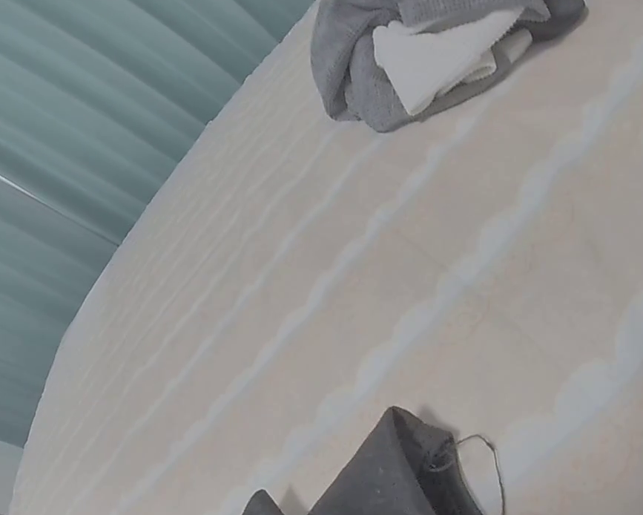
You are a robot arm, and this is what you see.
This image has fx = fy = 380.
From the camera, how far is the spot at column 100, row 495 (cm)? 31.3 cm.
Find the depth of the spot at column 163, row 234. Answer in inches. 27.7 in.
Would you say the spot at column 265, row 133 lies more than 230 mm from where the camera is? Yes.
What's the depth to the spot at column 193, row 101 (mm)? 1352 mm.
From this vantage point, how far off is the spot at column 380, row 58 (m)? 0.291 m.
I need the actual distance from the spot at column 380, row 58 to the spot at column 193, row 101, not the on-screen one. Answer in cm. 124.6 cm.
